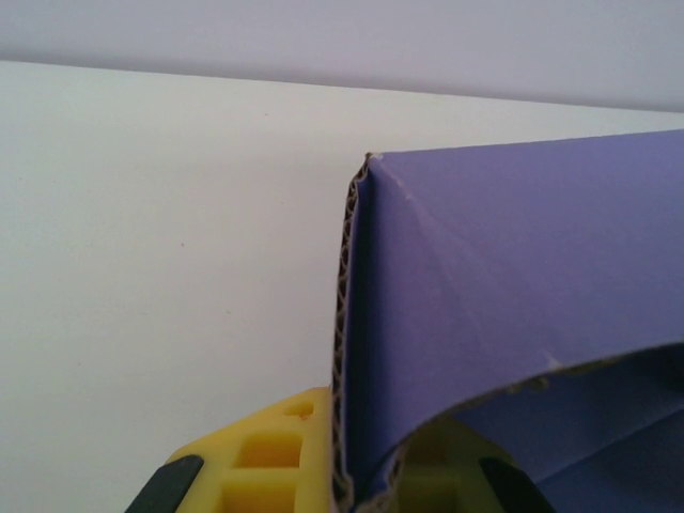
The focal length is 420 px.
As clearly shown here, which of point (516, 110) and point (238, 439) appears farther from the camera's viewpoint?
point (516, 110)

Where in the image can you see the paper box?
(502, 289)

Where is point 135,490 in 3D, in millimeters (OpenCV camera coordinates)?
(-99, 114, 202)

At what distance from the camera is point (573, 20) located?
386 millimetres

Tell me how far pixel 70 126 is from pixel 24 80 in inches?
2.74

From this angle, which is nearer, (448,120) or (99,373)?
(99,373)

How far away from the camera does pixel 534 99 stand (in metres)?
0.46

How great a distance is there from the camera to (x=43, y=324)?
9.41 inches

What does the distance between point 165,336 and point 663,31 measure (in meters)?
0.52

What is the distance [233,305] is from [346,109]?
0.23 metres

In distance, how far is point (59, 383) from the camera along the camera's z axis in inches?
8.78

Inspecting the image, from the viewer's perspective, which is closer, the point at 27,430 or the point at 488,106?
the point at 27,430

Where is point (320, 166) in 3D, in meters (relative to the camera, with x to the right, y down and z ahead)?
(-0.015, -0.075, 0.350)

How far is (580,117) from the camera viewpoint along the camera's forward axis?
0.46 metres

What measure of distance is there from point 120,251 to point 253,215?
0.09 metres

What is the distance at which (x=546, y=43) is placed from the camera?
1.321ft

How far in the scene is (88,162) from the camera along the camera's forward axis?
1.018 feet

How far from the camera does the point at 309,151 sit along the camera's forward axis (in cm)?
35.8
